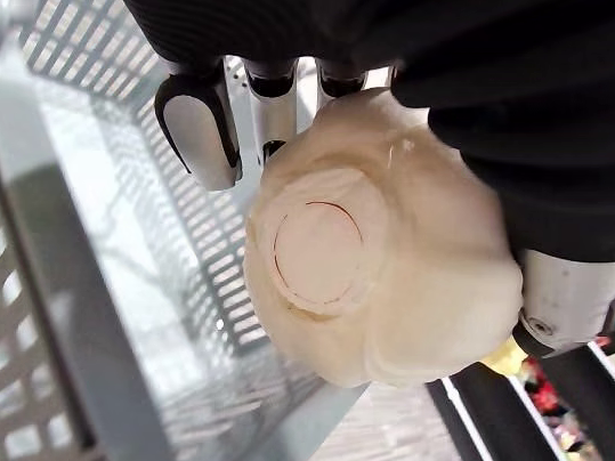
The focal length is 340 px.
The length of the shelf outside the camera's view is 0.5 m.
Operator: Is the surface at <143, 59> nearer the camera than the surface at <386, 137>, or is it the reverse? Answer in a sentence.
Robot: Of the surface at <143, 59> and the surface at <386, 137>, the one in front from the camera's view is the surface at <386, 137>.
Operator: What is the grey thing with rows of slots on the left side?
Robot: A plastic basket or crate
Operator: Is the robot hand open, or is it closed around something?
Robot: The hand is closed around a pale, rounded object.
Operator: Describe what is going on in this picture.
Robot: A black and silver robot hand is gripping a pale, rounded object with a flat circular end. Behind it is grey plastic with rows of slots, and some colourful items and dark strips are visible at the lower right.
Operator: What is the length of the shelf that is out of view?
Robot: 0.5 m
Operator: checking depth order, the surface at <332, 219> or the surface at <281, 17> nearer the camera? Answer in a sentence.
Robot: Of the surface at <332, 219> and the surface at <281, 17>, the camera is closer to the surface at <281, 17>.
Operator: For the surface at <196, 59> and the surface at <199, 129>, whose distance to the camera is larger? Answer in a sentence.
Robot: Of the two, the surface at <196, 59> and the surface at <199, 129>, the farther is the surface at <199, 129>.
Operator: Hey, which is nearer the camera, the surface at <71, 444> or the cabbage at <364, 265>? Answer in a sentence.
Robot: Depth-wise, of the surface at <71, 444> and the cabbage at <364, 265>, the nearer is the cabbage at <364, 265>.
